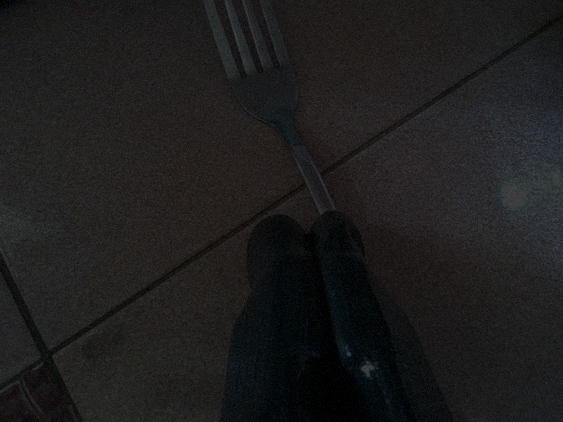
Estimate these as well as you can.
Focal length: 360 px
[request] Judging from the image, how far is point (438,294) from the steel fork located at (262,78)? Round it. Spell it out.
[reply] nine centimetres
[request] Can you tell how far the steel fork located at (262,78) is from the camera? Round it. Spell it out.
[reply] twelve centimetres
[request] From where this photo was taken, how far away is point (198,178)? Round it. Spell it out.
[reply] eleven centimetres
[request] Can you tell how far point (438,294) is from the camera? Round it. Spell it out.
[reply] ten centimetres
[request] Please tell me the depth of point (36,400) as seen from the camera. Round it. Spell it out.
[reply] ten centimetres
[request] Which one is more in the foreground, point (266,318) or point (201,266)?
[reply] point (266,318)
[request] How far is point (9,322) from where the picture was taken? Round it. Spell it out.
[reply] ten centimetres
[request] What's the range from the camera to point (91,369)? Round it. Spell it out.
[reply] ten centimetres
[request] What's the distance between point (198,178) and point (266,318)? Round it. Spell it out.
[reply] seven centimetres
